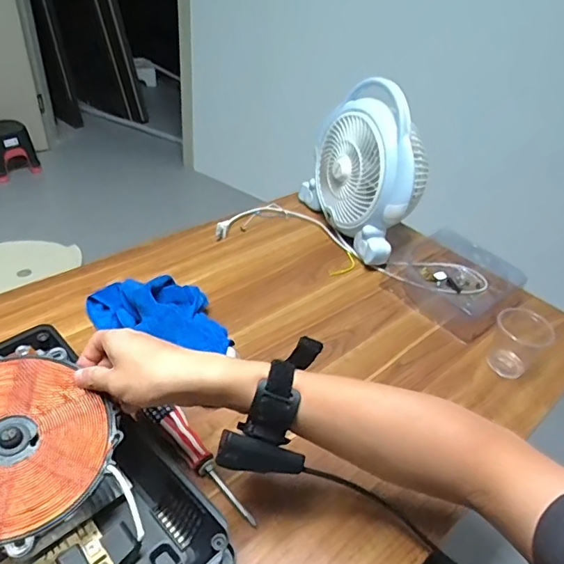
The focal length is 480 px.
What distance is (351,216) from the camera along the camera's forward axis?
0.809m

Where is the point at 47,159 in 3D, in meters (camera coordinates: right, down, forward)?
(-1.277, -0.670, 2.597)

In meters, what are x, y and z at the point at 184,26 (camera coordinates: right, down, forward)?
(-0.486, -1.280, 2.383)

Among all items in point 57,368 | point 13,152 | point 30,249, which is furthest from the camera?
point 13,152

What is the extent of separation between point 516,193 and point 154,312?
25.90 inches

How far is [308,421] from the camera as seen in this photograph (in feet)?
1.239

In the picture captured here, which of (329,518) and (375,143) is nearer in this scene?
(329,518)

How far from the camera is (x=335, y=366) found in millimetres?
627

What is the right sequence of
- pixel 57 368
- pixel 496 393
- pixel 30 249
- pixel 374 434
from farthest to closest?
pixel 30 249
pixel 496 393
pixel 57 368
pixel 374 434

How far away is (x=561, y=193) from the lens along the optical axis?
70.1cm

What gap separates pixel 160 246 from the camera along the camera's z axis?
79.5cm

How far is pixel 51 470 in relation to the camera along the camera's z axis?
15.16 inches

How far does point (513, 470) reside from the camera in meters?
0.351

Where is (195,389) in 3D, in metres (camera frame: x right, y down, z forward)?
(-0.069, 0.085, 0.377)

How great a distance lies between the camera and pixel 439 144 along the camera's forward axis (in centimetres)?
106.9

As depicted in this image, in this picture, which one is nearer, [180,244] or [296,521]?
[296,521]

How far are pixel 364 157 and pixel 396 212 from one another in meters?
0.112

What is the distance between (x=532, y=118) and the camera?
27.55 inches

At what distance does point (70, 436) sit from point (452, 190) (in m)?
0.918

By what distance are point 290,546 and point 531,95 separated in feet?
2.269

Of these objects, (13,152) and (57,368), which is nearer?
(57,368)

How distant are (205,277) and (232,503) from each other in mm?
373

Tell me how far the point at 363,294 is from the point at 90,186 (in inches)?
85.16
